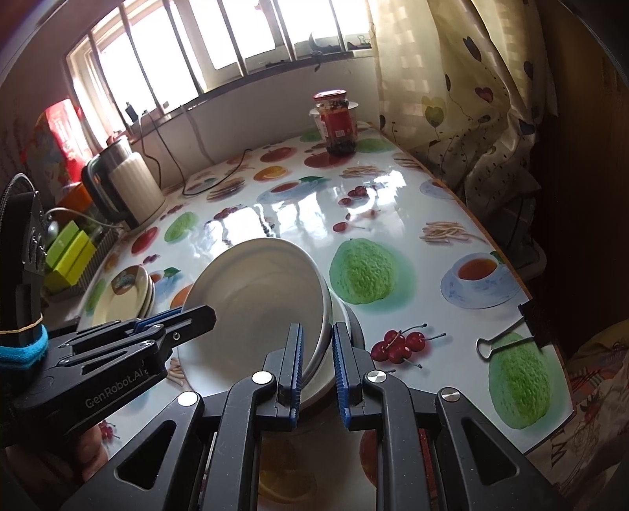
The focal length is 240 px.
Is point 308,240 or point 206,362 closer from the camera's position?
point 206,362

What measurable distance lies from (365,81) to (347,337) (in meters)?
0.708

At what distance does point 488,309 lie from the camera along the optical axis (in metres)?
0.184

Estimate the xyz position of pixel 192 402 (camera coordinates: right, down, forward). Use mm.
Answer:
(-39, 44, 61)

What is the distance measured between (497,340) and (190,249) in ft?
1.422

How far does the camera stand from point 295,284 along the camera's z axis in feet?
0.466

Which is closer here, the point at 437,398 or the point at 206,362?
the point at 437,398

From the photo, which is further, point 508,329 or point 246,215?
point 246,215

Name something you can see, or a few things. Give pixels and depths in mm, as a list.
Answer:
- binder clip (508,337): 160 mm

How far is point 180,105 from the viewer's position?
20.02 inches

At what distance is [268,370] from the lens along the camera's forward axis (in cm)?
8.4

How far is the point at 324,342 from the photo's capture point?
0.355 ft

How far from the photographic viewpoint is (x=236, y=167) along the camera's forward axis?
56.9 centimetres

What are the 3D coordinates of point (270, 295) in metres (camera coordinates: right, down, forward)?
(-0.028, 0.018, 0.151)

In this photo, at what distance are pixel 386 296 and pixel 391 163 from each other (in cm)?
28.1

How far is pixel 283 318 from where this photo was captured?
145 mm

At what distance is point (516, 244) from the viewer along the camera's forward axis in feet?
1.660

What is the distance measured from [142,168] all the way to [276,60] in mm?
469
